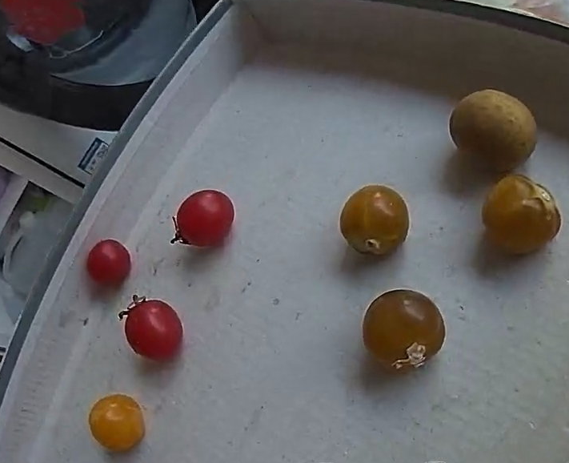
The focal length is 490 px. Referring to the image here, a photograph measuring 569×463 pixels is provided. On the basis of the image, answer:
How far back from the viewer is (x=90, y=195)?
20.8 cm

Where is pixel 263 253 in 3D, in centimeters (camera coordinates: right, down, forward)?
(-0.8, 0.8, 18.2)

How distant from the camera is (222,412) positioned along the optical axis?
0.163m

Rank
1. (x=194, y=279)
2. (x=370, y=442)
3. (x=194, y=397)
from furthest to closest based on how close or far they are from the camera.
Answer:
1. (x=194, y=279)
2. (x=194, y=397)
3. (x=370, y=442)

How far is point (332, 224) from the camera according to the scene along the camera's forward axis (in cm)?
17.3

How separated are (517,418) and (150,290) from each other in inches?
5.99

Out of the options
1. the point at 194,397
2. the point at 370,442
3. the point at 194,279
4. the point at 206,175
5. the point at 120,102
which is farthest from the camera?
the point at 120,102

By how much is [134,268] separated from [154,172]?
0.046 metres

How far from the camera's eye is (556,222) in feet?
0.409

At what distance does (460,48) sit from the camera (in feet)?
0.546

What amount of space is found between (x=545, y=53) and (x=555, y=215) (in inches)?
2.31

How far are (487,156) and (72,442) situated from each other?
0.207 metres

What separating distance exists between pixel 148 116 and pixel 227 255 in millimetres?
79

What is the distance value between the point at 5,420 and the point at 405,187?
204mm

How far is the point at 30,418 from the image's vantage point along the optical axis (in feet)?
0.685

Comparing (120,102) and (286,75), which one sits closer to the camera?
(286,75)

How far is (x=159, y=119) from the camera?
0.220m

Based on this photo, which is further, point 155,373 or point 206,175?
point 206,175

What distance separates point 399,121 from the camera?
0.179 metres

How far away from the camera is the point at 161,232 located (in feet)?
0.711

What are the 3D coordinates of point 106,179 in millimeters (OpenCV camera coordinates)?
(-79, -26, 211)

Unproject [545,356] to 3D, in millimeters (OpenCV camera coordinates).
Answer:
(74, 33, 122)
